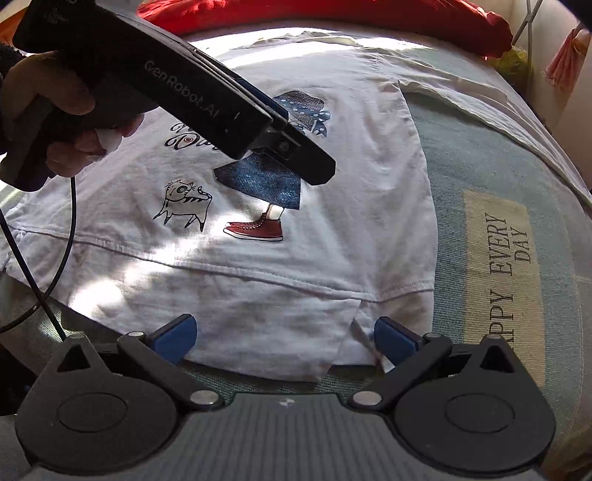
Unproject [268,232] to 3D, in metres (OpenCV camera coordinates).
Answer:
(-0.012, -0.015, 0.183)

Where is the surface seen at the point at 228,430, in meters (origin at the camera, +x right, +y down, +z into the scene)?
(-0.012, 0.036, 0.047)

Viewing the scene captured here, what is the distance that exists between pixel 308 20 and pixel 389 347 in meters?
0.70

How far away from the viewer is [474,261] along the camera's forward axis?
16.3 cm

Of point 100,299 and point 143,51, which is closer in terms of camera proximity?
point 143,51

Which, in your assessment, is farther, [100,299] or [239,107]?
[100,299]

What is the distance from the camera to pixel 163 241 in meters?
0.18

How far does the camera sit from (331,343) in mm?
141

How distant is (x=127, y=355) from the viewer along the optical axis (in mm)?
72

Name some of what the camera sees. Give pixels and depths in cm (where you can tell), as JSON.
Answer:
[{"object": "black cable", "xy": [66, 253]}, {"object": "small cat drawing", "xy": [183, 204], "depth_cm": 19.7}, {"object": "bottom hem", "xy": [259, 333], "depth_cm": 14.8}, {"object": "red sneaker", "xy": [255, 229], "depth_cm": 18.4}]

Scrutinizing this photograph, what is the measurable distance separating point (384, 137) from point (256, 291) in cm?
17.7

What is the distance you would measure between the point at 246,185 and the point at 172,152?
3.50 inches

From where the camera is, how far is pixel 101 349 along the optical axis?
0.247 ft

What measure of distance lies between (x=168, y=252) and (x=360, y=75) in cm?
31.0

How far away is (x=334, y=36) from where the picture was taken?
36.8 centimetres

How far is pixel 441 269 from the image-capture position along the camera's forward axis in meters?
0.16

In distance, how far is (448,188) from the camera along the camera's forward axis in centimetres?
19.4

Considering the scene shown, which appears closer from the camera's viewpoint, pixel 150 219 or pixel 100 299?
pixel 100 299
